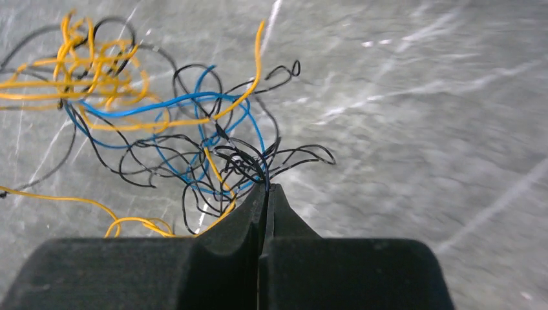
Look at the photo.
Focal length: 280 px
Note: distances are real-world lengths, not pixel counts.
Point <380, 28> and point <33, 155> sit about 33 centimetres from each other.
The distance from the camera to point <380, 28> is 18 centimetres.
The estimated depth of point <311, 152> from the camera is 20 centimetres.
